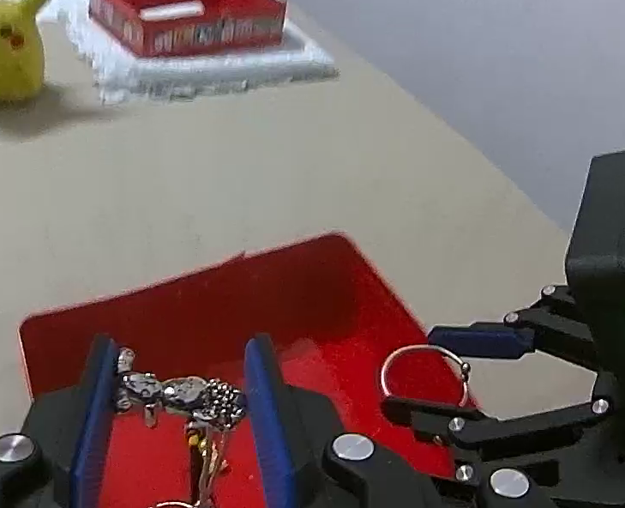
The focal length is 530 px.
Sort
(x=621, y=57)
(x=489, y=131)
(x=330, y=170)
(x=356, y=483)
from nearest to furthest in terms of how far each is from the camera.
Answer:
(x=356, y=483)
(x=330, y=170)
(x=621, y=57)
(x=489, y=131)

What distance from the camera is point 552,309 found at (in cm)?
25.9

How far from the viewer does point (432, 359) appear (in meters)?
0.35

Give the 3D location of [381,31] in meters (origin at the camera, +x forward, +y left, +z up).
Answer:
(1.557, -0.246, 0.688)

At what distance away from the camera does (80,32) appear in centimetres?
71.1

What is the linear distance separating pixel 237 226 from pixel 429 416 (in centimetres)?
30.9

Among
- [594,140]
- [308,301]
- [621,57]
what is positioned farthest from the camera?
[594,140]

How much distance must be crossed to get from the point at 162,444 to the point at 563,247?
19.20 inches

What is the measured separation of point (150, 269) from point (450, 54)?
3.934ft

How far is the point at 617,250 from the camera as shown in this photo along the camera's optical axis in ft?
0.43

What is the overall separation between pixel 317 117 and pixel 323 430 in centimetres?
60.8

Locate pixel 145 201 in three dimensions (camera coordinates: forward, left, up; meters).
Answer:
(0.494, 0.162, 0.051)

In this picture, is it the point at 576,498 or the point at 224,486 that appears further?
the point at 224,486

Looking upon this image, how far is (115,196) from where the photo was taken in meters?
0.49

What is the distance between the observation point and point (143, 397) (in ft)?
0.40

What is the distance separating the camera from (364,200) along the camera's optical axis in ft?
1.84

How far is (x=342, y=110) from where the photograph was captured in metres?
0.70

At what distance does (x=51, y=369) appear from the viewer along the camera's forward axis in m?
0.32

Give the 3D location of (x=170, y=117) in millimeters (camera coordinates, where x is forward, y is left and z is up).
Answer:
(605, 169, 165)

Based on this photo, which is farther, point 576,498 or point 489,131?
point 489,131

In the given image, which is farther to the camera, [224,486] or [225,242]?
[225,242]

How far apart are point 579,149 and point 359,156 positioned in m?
0.75

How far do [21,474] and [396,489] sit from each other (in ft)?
0.19
